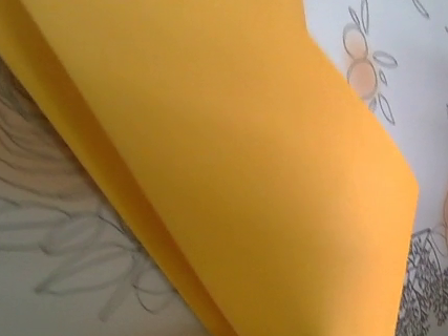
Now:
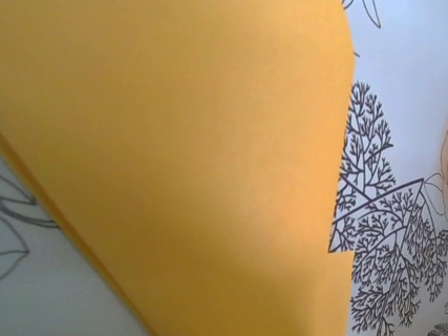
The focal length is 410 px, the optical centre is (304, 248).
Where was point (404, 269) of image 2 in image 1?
[416, 300]
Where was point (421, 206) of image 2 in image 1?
[428, 250]
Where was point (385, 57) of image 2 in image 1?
[398, 143]
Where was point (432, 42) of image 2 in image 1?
[434, 127]
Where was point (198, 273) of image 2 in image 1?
[273, 303]
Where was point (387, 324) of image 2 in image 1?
out of view
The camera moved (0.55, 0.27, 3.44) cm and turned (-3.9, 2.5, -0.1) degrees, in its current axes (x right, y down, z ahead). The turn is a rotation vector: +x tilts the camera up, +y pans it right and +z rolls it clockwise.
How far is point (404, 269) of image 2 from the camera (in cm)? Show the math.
In image 1: (416, 300)
Lens distortion: small
Without the rotation = (416, 300) rotated by (3.9, -2.5, 0.1) degrees = (396, 272)
Shift in x = 396 - 404 = -8 px, too small to triangulate
Depth by eye ~ 11.7 cm
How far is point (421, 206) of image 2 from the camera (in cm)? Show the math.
In image 1: (428, 250)
Lens distortion: small
Without the rotation = (428, 250) rotated by (3.9, -2.5, 0.1) degrees = (409, 222)
Shift in y = 222 - 206 = 16 px
Pixels from centre = 222 - 248 = -26 px
Depth = (focal length * move down - pixels from centre * move ahead) / shift = (410 * 0.27 - (-26) * 3.44) / 16 = (110.7 - (-89.44)) / 16 = 200.14 / 16 = 12.5 cm
